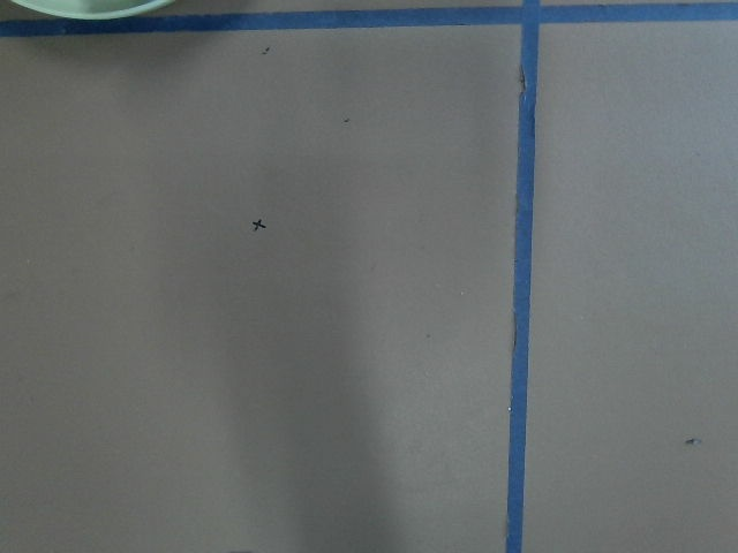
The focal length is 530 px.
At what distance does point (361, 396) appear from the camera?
0.349 meters

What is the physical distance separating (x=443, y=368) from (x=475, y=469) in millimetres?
71

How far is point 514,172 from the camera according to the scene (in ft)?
1.076

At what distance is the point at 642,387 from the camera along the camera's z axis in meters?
0.338

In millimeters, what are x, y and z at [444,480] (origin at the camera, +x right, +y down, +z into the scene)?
(49, 136, 352)

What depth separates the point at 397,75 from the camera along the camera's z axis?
0.326 metres

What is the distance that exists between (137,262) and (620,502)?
35.2cm

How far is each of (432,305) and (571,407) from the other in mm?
110

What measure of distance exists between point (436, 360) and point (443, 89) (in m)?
0.169

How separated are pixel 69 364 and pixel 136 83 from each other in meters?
0.190

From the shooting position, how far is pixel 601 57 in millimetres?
318

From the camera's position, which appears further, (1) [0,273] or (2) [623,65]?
(1) [0,273]

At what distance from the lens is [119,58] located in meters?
0.334

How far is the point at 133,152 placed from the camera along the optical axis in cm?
34.0

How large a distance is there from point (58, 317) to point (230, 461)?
149 millimetres

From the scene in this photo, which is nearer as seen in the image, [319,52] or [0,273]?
[319,52]

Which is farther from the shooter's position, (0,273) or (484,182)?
(0,273)

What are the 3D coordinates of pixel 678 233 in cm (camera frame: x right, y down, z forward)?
(18.9, -2.5, 32.6)

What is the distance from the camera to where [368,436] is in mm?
351

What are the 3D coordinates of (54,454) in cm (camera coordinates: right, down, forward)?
(-21.7, 12.4, 36.5)

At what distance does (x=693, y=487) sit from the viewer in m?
0.343
